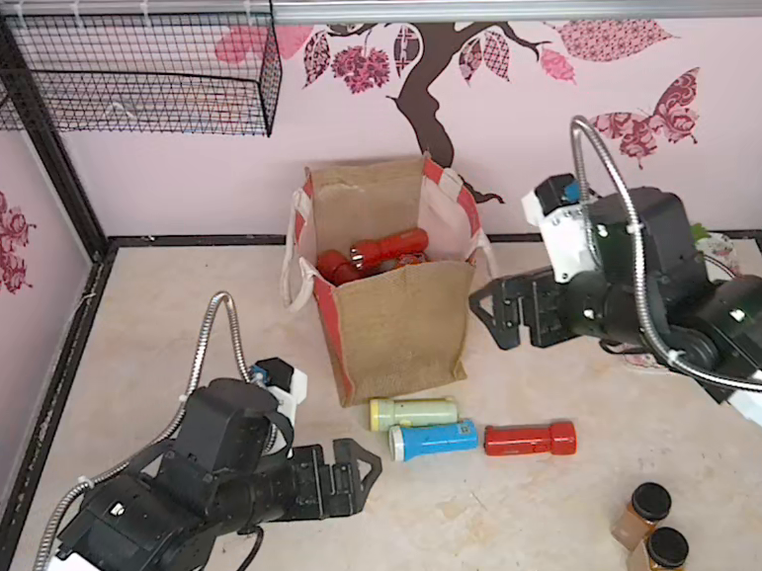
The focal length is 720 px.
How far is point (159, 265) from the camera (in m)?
1.216
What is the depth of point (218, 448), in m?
0.522
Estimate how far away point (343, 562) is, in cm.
88.7
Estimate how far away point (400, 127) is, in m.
1.123
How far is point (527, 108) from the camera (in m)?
1.108
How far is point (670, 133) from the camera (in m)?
1.158
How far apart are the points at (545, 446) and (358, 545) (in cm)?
27.5
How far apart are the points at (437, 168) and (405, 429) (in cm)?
36.6
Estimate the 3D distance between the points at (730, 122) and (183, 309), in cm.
92.1
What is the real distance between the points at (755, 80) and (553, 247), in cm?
65.8
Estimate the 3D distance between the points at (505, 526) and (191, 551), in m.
0.507
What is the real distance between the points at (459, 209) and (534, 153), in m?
0.251
